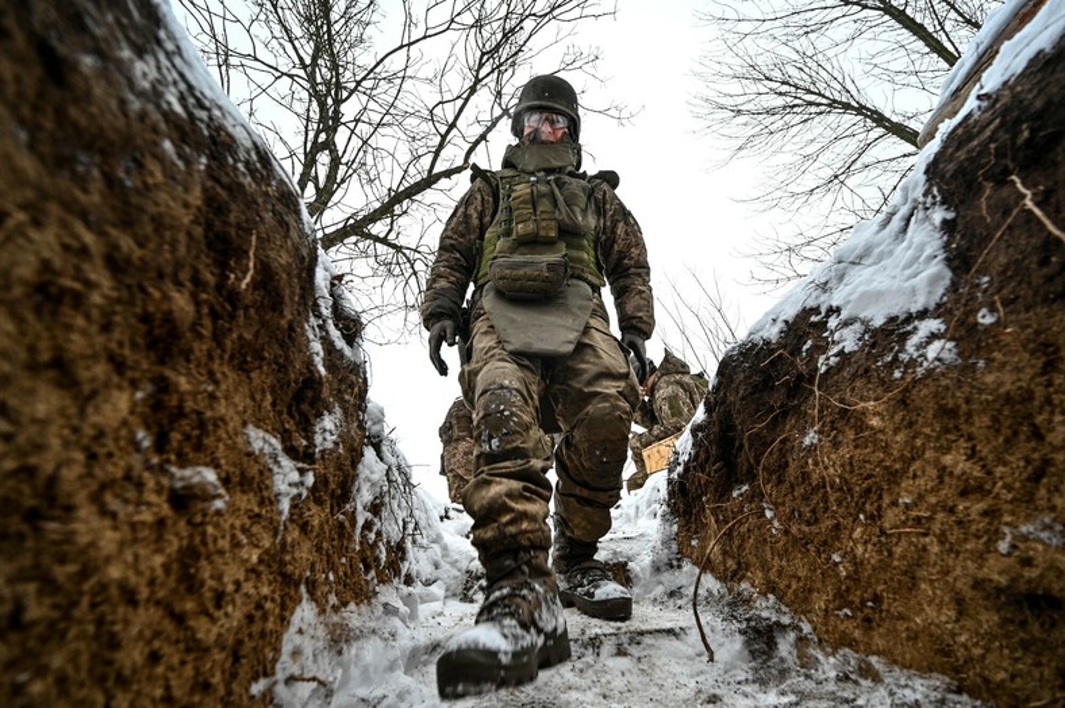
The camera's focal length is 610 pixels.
### How far is the military helmet located at (548, 100) from where the picture was taken in m? No need to be exact.
Roughly 2.2 m.

### Determine whether the camouflage sleeve located at (626, 266) is wider than 0.1 m.
Yes.

### Quick question, how long is the combat boot located at (507, 630) in m? No need to be exact.
Roughly 0.3 m.

### Looking at this photo, what's the depth of the combat boot located at (507, 630) in m? No need to be exact.
Roughly 1.2 m.

